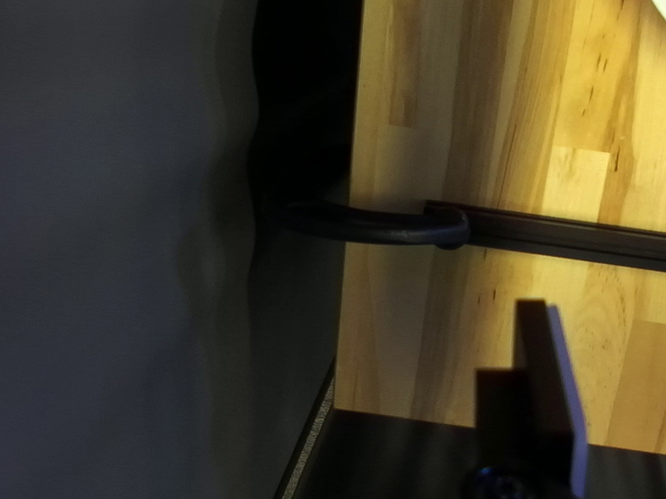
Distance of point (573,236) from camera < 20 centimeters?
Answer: no
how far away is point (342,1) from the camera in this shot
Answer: It's 57.4 centimeters away.
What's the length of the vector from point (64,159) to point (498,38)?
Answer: Best guess: 24.2 centimeters.
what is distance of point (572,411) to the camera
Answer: Point (572,411) sits about 10.7 centimeters away.
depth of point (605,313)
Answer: Looks like 51.6 centimeters.
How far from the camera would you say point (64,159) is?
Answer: It's roughly 41.1 centimeters from the lens.
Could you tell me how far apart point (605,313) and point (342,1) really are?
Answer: 26.8 centimeters or so.
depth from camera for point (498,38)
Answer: 48.2 centimeters.
